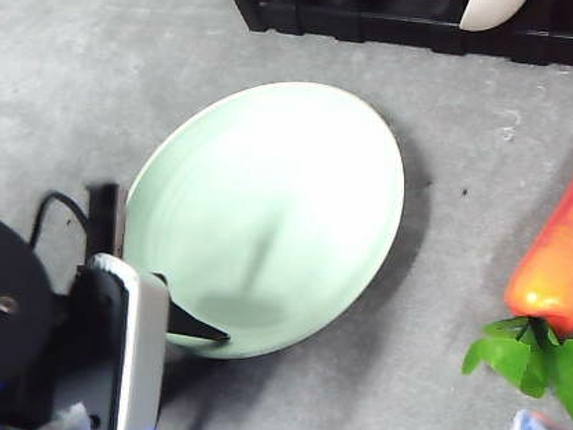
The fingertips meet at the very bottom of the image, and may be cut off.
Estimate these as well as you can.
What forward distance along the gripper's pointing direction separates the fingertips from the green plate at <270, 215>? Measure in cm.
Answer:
29.8
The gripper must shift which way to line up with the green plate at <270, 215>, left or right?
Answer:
left
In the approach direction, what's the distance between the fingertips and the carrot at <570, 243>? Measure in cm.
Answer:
18.6
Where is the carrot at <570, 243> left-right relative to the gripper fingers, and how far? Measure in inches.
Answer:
right by 5.2
